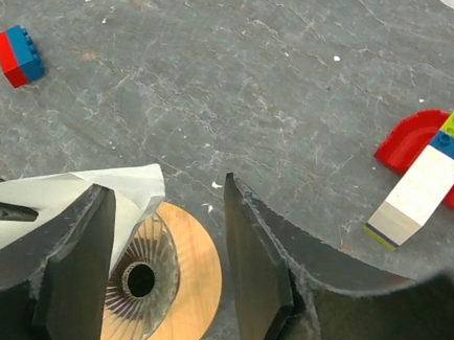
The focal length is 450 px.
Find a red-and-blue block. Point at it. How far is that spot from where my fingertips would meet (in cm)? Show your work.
Where the fingertips would meet: at (168, 187), depth ≈ 15.0 cm
Red-and-blue block: at (14, 45), depth ≈ 53.5 cm
Ahead = object depth - fingertip depth = 53.5 - 15.0 = 38.5 cm
Right of the fingertips ≈ -18.7 cm
Down from the fingertips ≈ -12.5 cm
Distance = √(ahead² + right² + down²) = √(38.5² + (-18.7)² + (-12.5)²) = 44.6 cm
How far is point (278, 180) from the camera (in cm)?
44.8
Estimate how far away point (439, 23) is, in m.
0.513
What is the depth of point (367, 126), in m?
0.463
